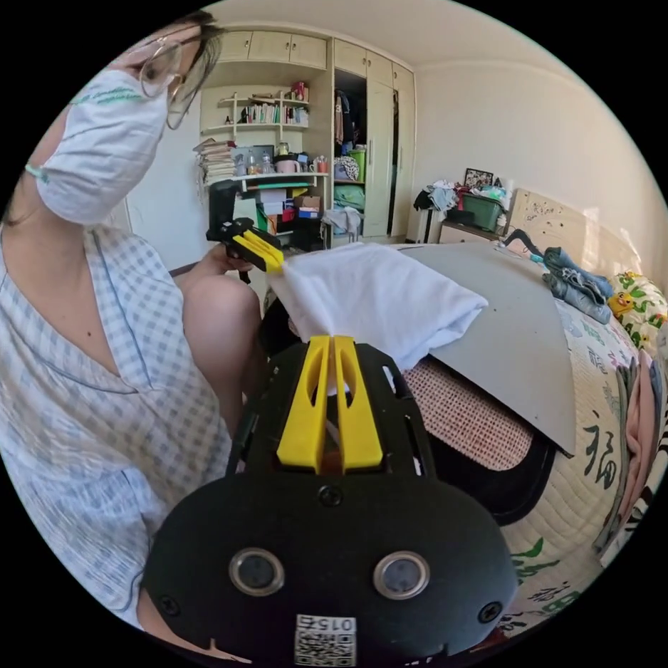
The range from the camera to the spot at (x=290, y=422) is 0.068 metres.
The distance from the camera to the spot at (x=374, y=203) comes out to 2.271 metres.
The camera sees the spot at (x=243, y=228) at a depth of 0.292 metres.
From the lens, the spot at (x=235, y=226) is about 0.288 metres away.
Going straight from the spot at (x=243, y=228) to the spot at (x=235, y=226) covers 0.014 metres.
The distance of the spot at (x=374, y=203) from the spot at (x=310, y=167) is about 0.927 metres.
